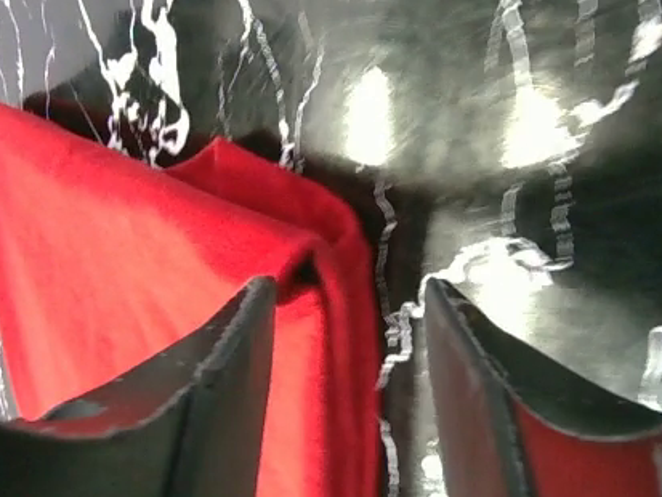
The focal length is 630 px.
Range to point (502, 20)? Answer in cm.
Along the camera's viewing axis, point (502, 20) is 14.0 centimeters out.

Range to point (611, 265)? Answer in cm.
Along the camera's viewing axis, point (611, 265) is 14.1 centimeters out.

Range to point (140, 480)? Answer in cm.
Along the camera's viewing axis, point (140, 480) is 5.8 centimeters out.

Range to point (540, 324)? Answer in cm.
Along the camera's viewing axis, point (540, 324) is 15.8 centimeters out.

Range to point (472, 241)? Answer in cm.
Along the camera's viewing axis, point (472, 241) is 16.4 centimeters out.

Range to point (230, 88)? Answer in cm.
Along the camera's viewing axis, point (230, 88) is 21.0 centimeters out.

